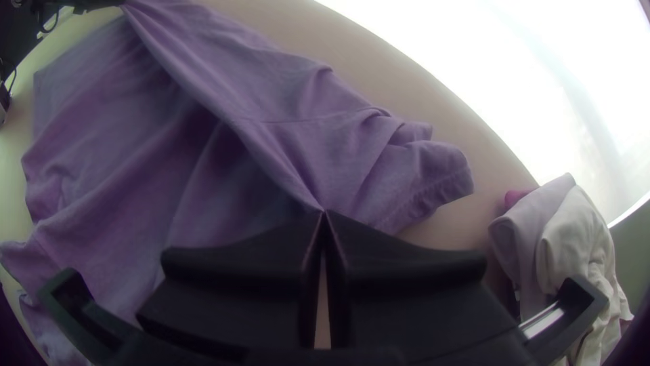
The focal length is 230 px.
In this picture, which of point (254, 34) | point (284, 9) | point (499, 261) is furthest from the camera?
point (284, 9)

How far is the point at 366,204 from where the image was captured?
144 millimetres

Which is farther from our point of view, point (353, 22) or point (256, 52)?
point (353, 22)

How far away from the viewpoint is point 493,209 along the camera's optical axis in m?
0.211

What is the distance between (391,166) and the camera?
15.5cm

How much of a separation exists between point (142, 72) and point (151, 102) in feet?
0.171

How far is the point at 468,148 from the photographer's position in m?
0.250

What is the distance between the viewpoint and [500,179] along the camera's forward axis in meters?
0.240

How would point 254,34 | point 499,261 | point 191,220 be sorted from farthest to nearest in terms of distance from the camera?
1. point 254,34
2. point 499,261
3. point 191,220

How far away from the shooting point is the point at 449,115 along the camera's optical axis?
27.4 cm

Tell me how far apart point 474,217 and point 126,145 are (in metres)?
0.331

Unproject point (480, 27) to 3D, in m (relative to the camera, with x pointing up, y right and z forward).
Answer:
(0.281, 0.340, 0.369)

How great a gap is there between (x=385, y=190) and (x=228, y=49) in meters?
0.197

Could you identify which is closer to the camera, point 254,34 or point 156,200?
point 156,200

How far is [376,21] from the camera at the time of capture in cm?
39.5

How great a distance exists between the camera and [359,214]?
14.1 centimetres

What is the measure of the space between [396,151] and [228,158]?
0.122m

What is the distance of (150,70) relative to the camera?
0.185 metres

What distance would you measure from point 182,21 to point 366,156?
11.22 inches

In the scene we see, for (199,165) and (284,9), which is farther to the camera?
(284,9)

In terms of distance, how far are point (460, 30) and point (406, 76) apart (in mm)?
266

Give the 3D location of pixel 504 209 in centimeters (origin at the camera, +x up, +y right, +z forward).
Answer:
(-6.6, 21.5, 21.5)

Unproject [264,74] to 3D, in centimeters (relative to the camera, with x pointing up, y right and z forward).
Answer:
(7.0, -5.3, 18.8)
